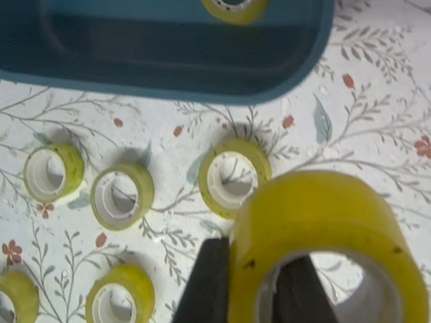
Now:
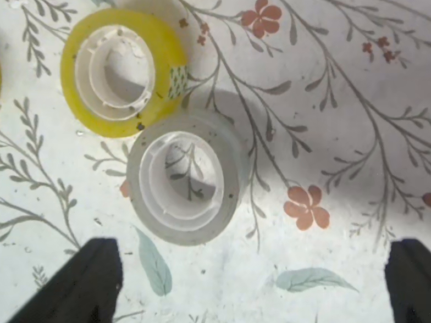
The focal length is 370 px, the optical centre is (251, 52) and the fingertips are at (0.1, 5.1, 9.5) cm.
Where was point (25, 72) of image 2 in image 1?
[169, 283]
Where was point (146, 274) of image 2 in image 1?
out of view
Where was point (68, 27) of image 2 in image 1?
[194, 249]
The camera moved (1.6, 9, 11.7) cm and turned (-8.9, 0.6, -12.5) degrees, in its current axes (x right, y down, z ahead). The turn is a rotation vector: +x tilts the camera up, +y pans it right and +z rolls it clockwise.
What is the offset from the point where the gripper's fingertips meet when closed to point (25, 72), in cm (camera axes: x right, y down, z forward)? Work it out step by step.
Same point in image 1: (169, 283)
Lens distortion: small, but non-square pixels can throw off triangulation
Estimated depth: about 17.5 cm
Right of the camera = (x - centre x) * depth / focal length = (25 - 251) * 17.5 / 370 = -10.7 cm
Down from the camera = (y - centre y) * depth / focal length = (72 - 52) * 17.5 / 370 = 0.9 cm
From the fingertips = (right, down, depth) - fingertips = (-10.7, 0.9, 17.5) - (0.1, 5.1, 9.5) = (-10.8, -4.2, 8.0) cm
Would closing now pinch that exact spot? no
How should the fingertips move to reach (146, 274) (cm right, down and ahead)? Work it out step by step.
Same point in image 1: out of view, so can't triangulate
Estimated depth: about 16.6 cm
Right of the camera: about -4.7 cm
Down from the camera: about 9.3 cm
From the fingertips = (right, down, depth) - fingertips = (-4.7, 9.3, 16.6) - (0.1, 5.1, 9.5) = (-4.8, 4.2, 7.1) cm
Would closing now pinch that exact spot? no
